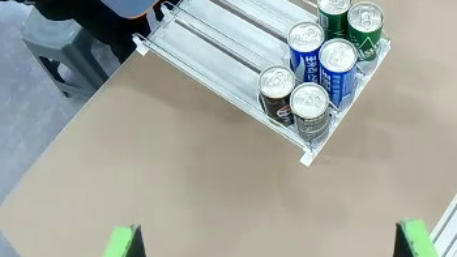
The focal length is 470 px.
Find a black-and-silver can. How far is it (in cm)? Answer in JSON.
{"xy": [311, 102], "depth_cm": 62.2}
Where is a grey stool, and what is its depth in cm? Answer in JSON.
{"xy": [58, 43], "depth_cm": 145.1}
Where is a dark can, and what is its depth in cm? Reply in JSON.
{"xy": [276, 82], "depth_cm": 64.1}
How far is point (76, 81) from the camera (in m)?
1.845
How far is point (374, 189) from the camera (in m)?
0.686
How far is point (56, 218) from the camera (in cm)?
71.8
